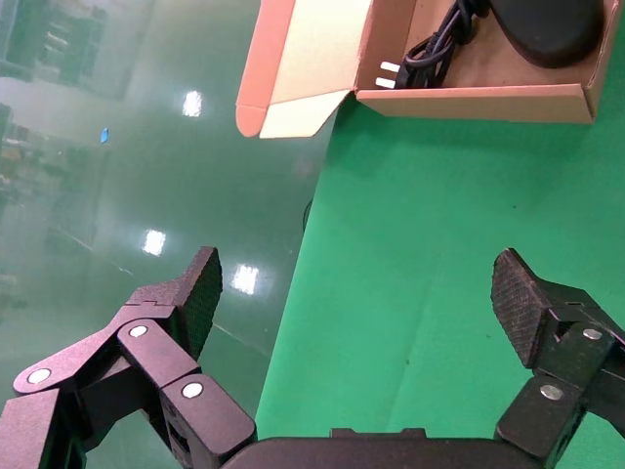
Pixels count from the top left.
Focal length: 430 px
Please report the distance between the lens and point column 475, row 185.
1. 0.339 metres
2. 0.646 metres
1. 0.339 metres
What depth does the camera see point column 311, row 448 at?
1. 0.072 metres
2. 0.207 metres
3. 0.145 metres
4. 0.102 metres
1. 0.072 metres
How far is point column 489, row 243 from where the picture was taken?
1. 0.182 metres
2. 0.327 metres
2. 0.327 metres
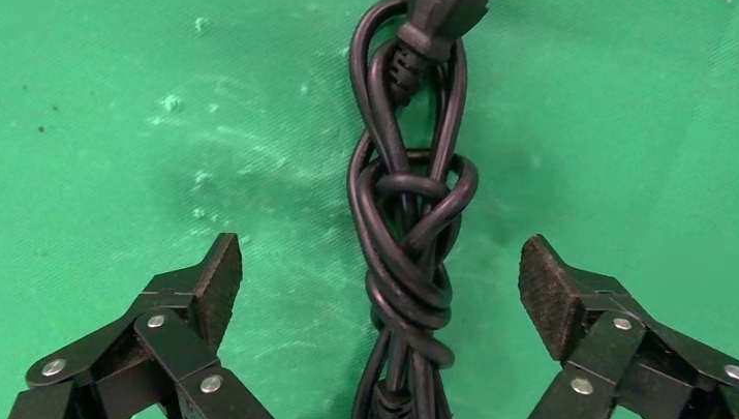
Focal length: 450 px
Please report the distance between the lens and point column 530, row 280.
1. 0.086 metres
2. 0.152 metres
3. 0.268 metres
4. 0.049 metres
2. 0.152 metres
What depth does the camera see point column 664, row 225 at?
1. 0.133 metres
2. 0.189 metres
2. 0.189 metres
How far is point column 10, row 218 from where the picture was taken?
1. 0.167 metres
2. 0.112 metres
1. 0.167 metres
